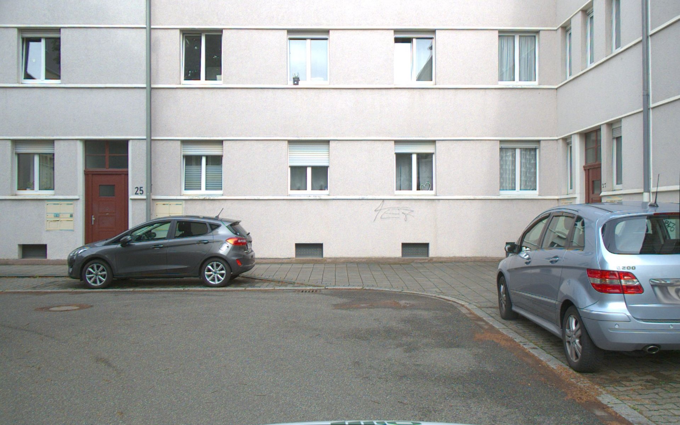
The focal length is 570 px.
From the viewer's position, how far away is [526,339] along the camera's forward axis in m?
7.02

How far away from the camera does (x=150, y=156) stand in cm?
1587

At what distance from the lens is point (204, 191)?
16348 millimetres

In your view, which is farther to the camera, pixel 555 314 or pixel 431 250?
pixel 431 250

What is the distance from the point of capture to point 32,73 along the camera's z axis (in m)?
17.3

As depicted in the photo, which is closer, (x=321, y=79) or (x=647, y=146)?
(x=647, y=146)

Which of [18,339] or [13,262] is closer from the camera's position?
[18,339]

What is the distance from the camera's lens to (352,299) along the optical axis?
399 inches

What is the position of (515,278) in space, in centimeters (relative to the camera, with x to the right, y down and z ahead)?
(232, 90, 782)

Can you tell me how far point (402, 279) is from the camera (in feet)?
42.0

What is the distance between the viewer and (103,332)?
7364 millimetres

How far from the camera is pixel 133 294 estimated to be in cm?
1133

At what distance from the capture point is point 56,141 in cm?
1598

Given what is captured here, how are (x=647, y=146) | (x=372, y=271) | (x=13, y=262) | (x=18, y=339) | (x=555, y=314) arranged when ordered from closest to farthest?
1. (x=555, y=314)
2. (x=18, y=339)
3. (x=647, y=146)
4. (x=372, y=271)
5. (x=13, y=262)

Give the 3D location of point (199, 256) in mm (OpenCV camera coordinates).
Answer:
(-3079, 963, 12070)

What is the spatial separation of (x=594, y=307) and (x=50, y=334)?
6361 millimetres

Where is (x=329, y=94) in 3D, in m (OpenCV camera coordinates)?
(-0.47, -3.10, 16.23)

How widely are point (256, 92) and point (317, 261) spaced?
15.9 ft

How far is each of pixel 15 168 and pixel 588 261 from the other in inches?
624

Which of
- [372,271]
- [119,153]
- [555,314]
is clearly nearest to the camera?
[555,314]

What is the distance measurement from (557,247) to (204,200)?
38.1ft

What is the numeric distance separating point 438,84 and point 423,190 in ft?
9.63

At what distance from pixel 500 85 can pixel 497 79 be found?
0.30 m
